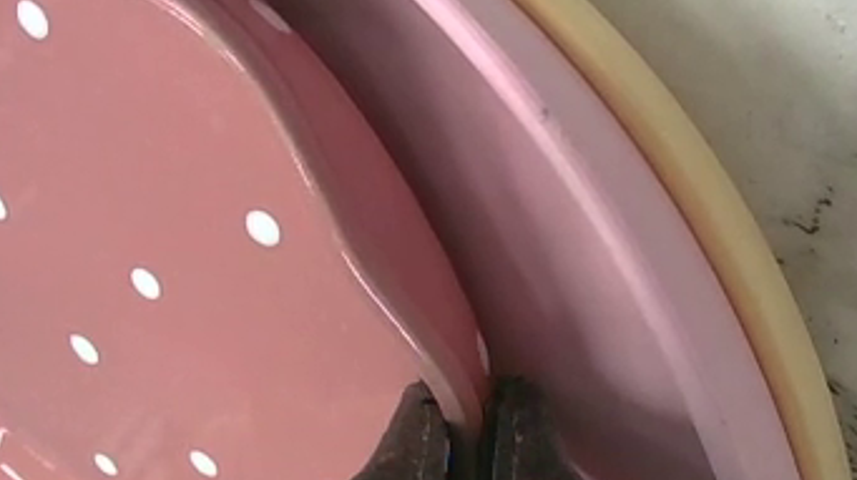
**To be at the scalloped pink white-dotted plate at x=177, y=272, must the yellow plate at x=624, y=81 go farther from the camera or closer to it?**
Farther.

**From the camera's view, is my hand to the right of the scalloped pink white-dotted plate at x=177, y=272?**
Yes.

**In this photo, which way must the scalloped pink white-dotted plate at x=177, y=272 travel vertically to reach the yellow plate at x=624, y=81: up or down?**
Up.

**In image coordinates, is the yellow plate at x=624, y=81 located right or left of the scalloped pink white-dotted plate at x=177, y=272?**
Right.

